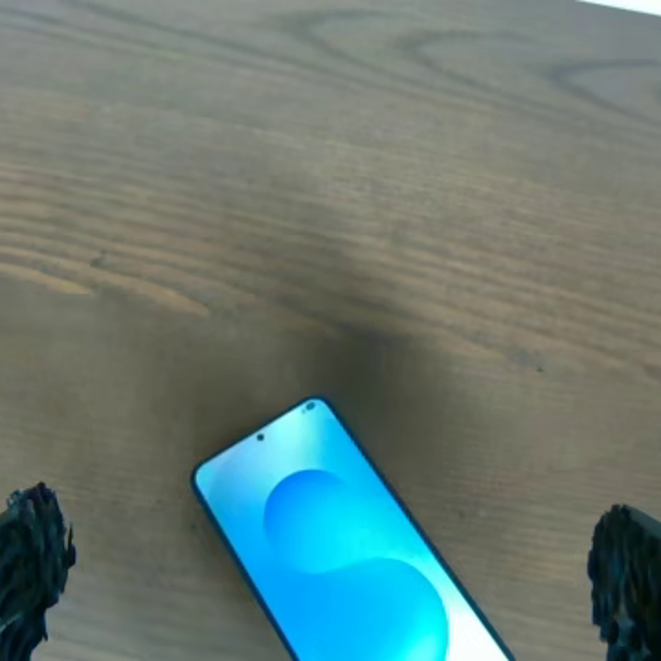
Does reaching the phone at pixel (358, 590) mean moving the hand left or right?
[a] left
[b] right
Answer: [b]
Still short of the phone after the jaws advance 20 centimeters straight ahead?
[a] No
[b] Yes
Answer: [a]
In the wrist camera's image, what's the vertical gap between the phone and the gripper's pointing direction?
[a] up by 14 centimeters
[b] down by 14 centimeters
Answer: [b]
